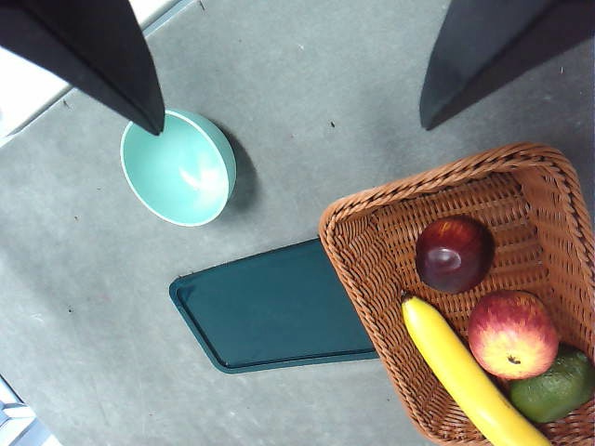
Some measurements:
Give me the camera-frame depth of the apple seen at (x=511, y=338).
0.340 m
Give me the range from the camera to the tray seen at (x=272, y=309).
0.524 m
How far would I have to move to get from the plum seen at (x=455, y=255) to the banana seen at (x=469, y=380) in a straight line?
0.139 m
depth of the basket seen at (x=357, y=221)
0.390 m
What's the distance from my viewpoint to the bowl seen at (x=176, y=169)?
0.468 m
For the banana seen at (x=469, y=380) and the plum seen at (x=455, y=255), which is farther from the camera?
the banana
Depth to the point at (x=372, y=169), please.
0.397 m
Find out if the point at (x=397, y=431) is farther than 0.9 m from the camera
no
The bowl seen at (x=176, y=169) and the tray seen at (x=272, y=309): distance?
0.205 m
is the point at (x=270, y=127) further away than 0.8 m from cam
no
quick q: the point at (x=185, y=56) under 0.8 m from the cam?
yes
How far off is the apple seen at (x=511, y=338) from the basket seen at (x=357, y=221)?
0.156 m
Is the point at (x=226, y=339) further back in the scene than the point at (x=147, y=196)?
yes
